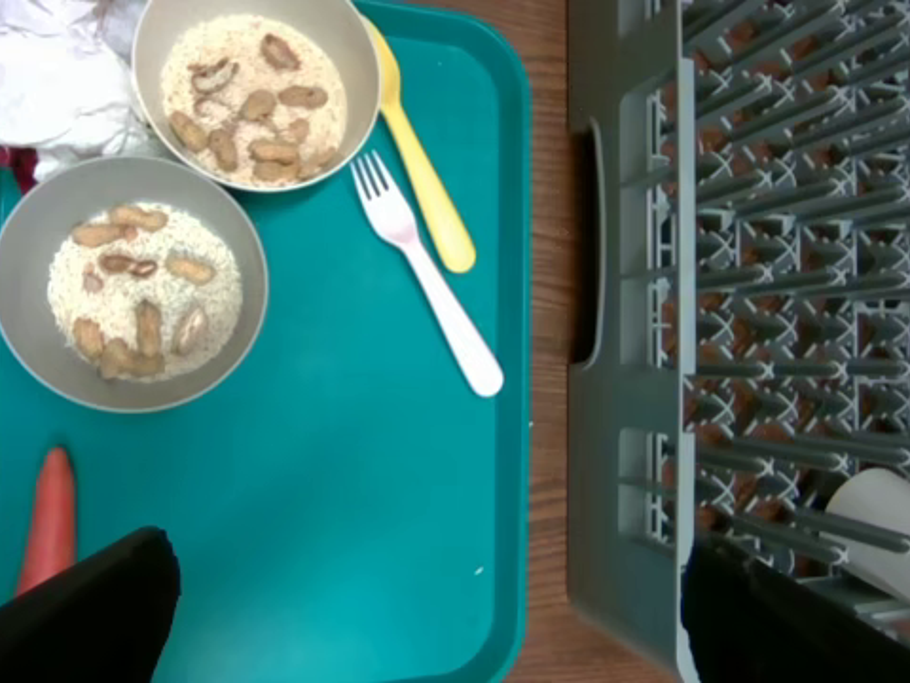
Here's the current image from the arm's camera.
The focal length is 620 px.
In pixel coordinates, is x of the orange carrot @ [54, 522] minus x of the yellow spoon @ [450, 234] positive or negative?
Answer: negative
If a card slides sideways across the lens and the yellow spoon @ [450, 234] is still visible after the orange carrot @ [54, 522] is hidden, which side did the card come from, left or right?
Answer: left
